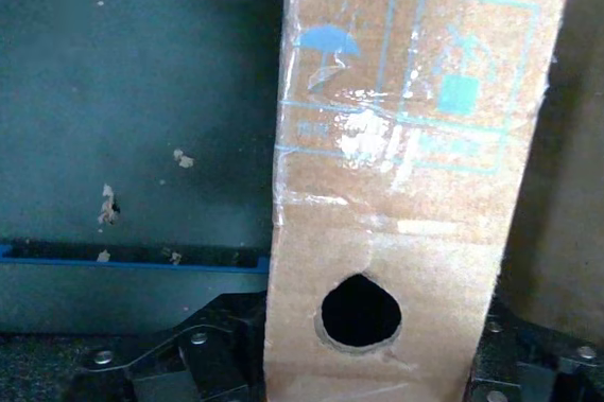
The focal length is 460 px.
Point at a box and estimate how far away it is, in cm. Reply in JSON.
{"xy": [413, 75], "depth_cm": 8.8}
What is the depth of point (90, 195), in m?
0.230
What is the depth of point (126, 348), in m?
0.110
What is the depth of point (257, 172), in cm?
24.0
